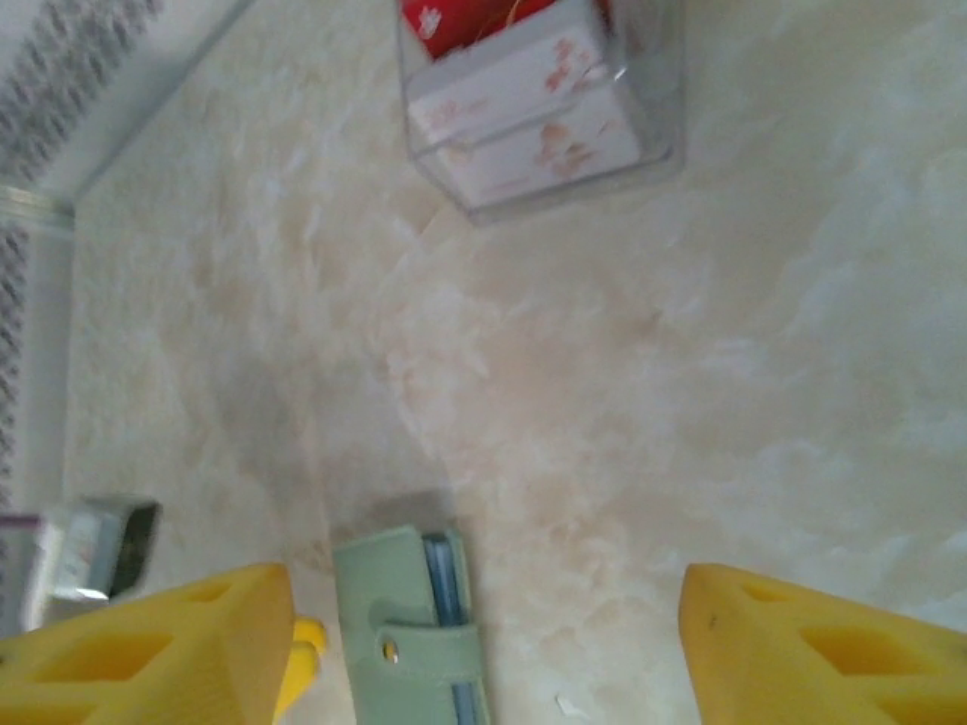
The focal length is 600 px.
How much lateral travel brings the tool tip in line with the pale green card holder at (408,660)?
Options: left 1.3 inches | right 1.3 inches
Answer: left 1.3 inches
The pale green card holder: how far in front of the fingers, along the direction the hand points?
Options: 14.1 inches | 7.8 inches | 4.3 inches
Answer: 4.3 inches
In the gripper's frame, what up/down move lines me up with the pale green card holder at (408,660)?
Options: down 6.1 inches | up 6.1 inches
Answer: down 6.1 inches
